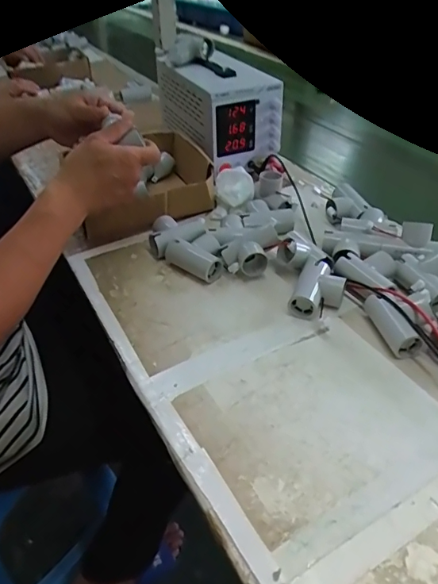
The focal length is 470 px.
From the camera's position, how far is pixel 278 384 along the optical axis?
0.47 m

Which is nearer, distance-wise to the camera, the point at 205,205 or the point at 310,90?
the point at 205,205

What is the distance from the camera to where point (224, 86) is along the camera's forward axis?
0.73 m

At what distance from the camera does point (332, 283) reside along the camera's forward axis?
542 millimetres

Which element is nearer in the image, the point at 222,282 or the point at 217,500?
the point at 217,500

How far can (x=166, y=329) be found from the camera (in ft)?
1.74

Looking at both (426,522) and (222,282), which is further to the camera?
(222,282)

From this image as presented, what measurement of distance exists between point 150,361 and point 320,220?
37.2 centimetres

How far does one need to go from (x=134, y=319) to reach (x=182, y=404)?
143mm

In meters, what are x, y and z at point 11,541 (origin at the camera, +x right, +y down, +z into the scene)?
(-0.478, 0.574, 1.074)

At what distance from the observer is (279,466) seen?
39.8 centimetres

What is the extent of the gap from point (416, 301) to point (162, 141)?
0.51 meters

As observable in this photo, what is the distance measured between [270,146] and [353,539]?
620mm

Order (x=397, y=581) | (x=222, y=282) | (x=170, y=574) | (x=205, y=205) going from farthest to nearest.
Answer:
(x=170, y=574), (x=205, y=205), (x=222, y=282), (x=397, y=581)

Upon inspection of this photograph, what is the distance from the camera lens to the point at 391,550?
33.9 centimetres

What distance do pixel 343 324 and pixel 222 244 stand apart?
0.609ft

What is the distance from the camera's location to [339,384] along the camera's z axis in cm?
45.5

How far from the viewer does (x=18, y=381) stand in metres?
0.65

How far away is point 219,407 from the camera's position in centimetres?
44.5

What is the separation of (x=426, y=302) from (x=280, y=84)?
0.44 meters

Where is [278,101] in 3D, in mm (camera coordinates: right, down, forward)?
(97, -308, 753)

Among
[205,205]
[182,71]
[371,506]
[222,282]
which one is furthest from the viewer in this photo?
[182,71]

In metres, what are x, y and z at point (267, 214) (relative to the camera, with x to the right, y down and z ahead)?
(0.069, -0.111, 0.672)
